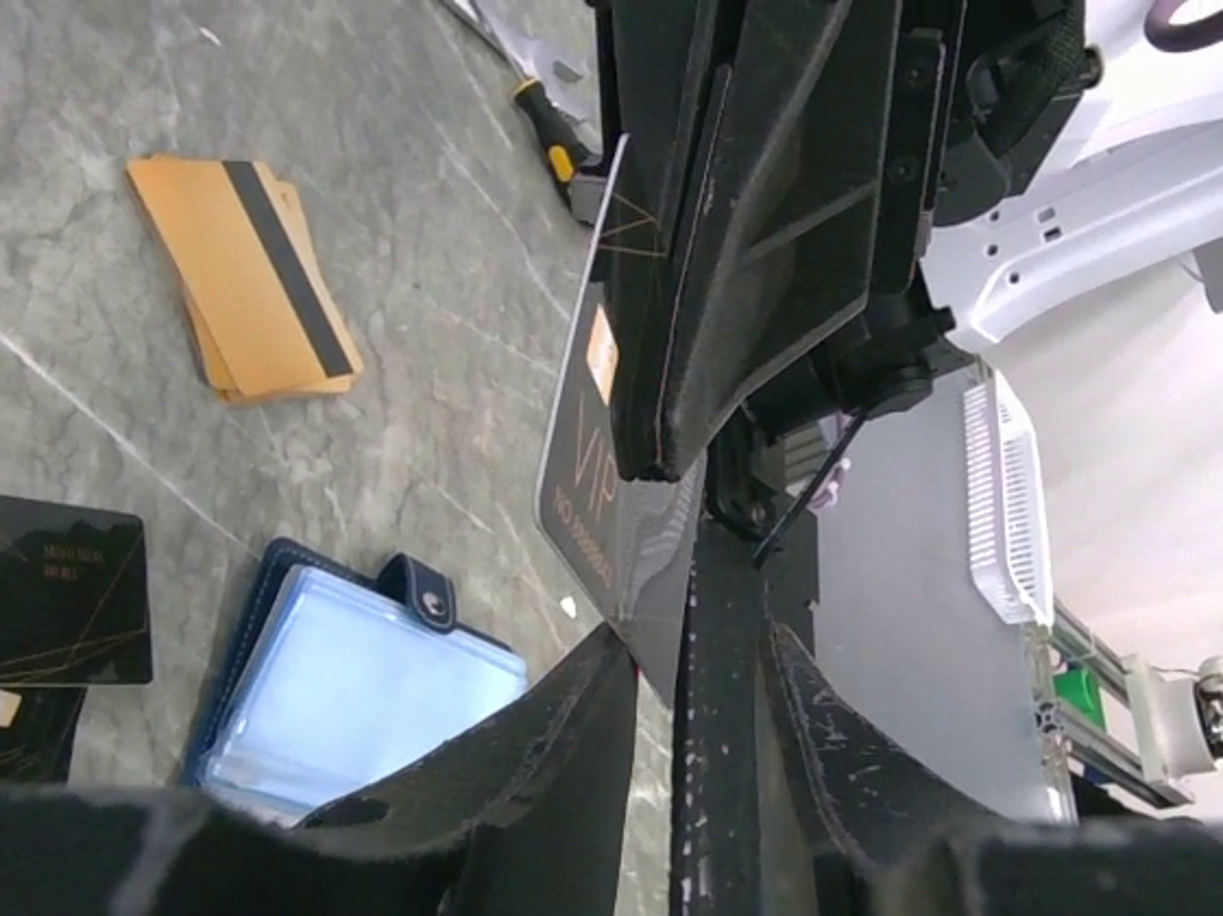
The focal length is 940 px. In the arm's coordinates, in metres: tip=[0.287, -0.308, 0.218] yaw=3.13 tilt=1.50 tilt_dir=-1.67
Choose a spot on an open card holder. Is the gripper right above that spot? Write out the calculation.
Open card holder: at (349, 694)
Spot straight below the gripper: (144, 839)
Gap right in the image ≈ 0.040 m
Gap up in the image ≈ 0.051 m
Image right, in the arm's axes = (cos(yaw), sin(yaw)) = (cos(3.13), sin(3.13)) = (-1.000, 0.012)
Image up, in the arm's axes = (-sin(yaw), cos(yaw)) = (-0.012, -1.000)
Move = gap right × image right + gap up × image up = 0.040 × (-1.000, 0.012) + 0.051 × (-0.012, -1.000) = (-0.041, -0.051) m
Target = tip + move = (0.287, -0.308) + (-0.041, -0.051) = (0.246, -0.359) m
Distance to move = √((-0.041)² + (-0.051)²) = 0.065 m
Lined up (within 0.02 m)? 0.065 ≥ 0.02, so no
